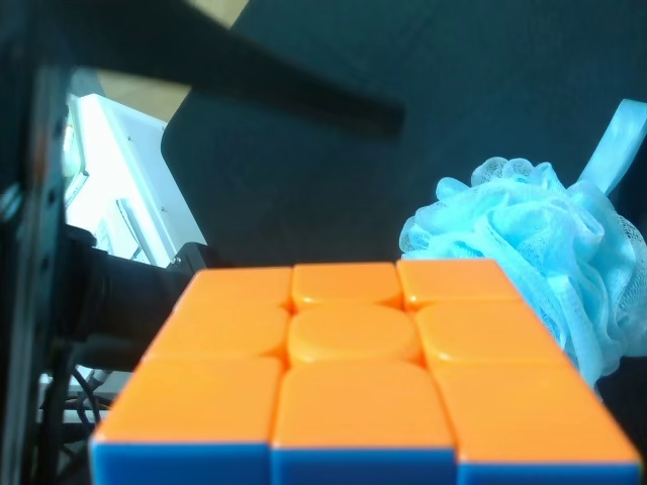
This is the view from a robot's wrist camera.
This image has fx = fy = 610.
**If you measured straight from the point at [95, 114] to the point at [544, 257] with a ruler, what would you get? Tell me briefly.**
~137.6 cm

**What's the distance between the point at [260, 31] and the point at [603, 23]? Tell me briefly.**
Roughly 34.2 cm in a straight line.

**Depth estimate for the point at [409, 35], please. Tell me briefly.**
Around 49.6 cm.

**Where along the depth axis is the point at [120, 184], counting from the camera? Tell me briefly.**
Close to 134.6 cm.

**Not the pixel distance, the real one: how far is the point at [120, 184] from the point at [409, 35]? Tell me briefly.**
The distance is about 99.3 cm.

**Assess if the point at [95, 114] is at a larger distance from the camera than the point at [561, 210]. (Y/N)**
Y

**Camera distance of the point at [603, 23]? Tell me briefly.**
Close to 39.4 cm.

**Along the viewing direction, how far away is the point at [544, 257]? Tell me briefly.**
I'd estimate 28.5 cm.

